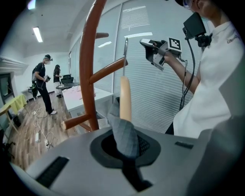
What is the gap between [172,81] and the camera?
41.2 centimetres

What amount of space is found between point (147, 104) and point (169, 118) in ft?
0.954

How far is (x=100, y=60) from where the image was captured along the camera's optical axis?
2.725ft

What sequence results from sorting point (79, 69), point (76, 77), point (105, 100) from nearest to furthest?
point (79, 69) → point (105, 100) → point (76, 77)

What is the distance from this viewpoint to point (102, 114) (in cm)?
118.0

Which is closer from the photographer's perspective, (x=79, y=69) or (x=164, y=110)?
(x=79, y=69)

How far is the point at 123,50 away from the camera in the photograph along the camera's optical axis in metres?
0.572

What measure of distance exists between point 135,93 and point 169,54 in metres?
0.503

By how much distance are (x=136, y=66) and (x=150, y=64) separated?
14.7 centimetres

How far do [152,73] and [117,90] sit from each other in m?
0.493

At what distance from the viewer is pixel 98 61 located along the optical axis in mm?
861

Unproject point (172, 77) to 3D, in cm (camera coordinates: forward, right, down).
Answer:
(40.2, 43.4, -17.1)

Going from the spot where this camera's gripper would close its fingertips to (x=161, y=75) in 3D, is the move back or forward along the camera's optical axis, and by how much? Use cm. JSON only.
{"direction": "forward", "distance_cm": 34.3}

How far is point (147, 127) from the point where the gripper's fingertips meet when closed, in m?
0.750

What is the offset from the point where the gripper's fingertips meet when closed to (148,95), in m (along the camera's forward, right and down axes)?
(0.465, 0.261, -0.076)

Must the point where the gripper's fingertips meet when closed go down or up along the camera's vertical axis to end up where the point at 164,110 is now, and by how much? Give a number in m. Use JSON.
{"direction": "down", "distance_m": 0.083}

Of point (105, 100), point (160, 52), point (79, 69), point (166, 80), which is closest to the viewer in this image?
point (79, 69)

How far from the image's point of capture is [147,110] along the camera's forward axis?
62.4 cm

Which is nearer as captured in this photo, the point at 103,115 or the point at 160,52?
the point at 160,52

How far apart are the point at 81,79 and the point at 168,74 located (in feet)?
1.981

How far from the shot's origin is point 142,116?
68.6 cm

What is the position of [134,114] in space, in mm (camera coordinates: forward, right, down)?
(750, 154, 240)

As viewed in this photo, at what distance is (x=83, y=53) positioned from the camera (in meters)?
0.083

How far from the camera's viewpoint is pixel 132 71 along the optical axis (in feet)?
1.975

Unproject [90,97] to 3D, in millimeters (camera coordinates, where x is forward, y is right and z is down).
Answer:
(127, -75, 1)

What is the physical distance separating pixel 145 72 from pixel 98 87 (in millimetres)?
876

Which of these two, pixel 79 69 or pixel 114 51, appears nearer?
pixel 79 69
